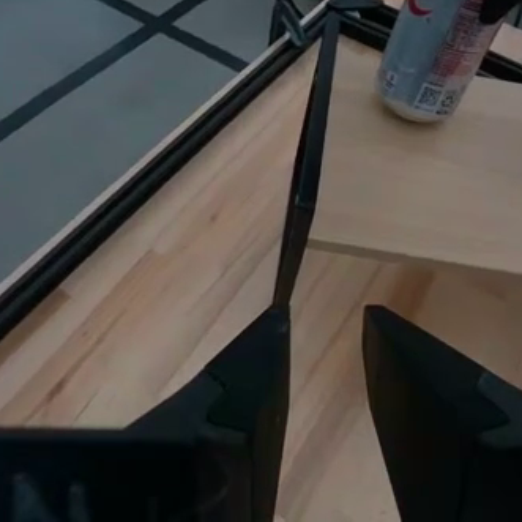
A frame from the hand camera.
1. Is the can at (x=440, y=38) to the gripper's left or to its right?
Right for the can at (x=440, y=38).
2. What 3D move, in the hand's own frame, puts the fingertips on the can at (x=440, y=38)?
Move 8.9cm to the right, 6.7cm up and 25.5cm forward.
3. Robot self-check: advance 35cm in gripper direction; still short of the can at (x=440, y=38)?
No.
